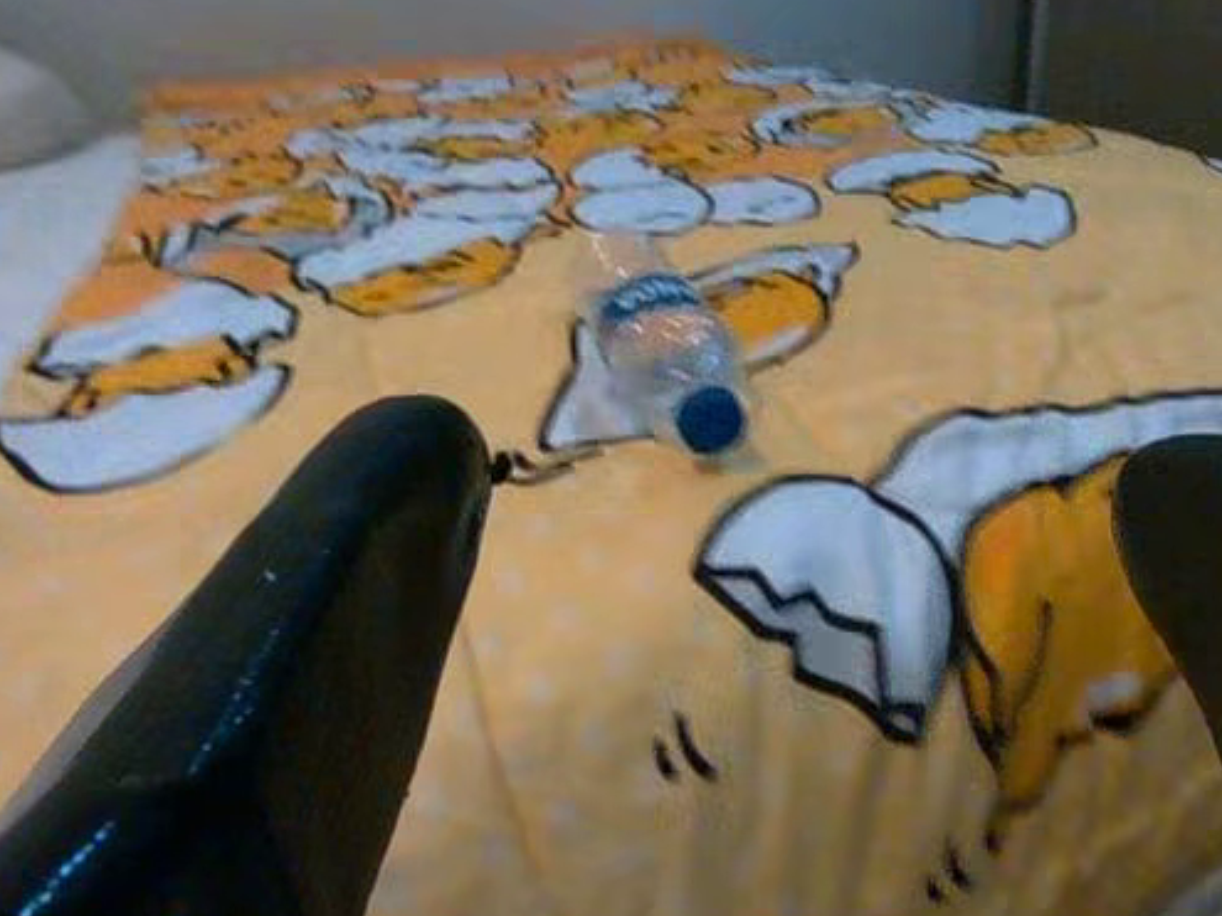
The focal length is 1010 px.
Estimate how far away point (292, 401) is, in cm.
51.0
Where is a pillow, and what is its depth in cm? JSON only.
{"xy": [11, 112], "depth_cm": 108.9}
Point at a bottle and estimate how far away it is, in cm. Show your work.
Location: (670, 351)
Opposite edges: (612, 381), (708, 303)
Span in pixels = sqrt((708 - 612)**2 + (381 - 303)**2) = 124 px
Physical span ~ 5.8 cm
Distance = focal length * physical span / span in pixels = 1010 * 5.8 / 124 = 47.2 cm
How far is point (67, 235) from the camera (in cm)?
84.6
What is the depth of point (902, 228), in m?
0.690
